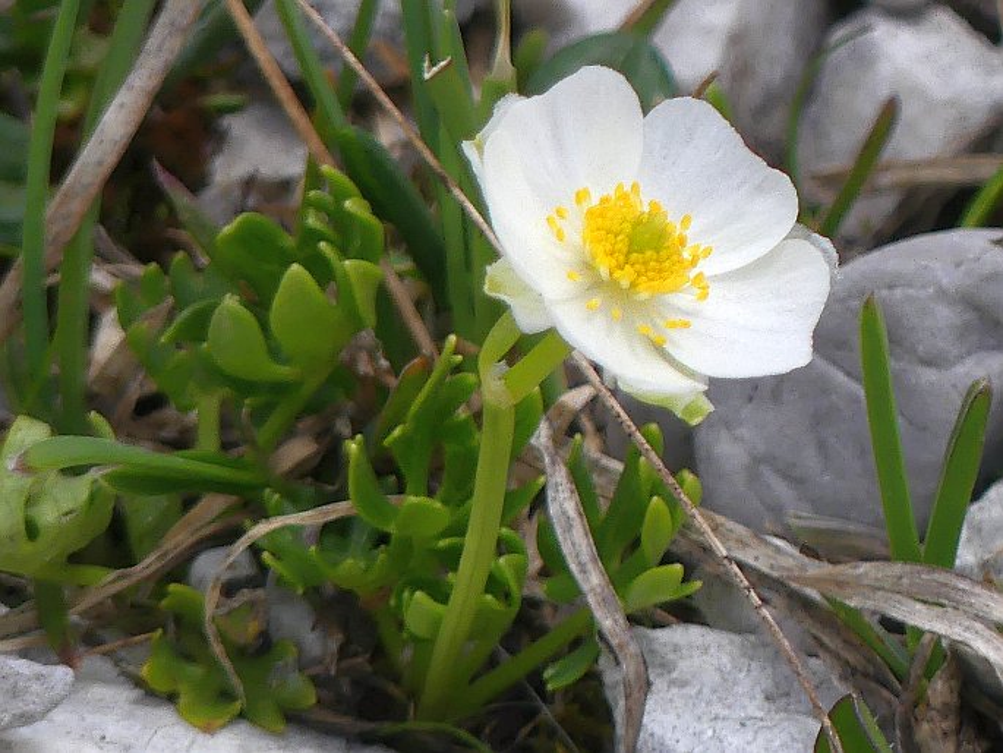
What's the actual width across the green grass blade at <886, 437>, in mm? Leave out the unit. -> 2
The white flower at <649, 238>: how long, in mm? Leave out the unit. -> 24
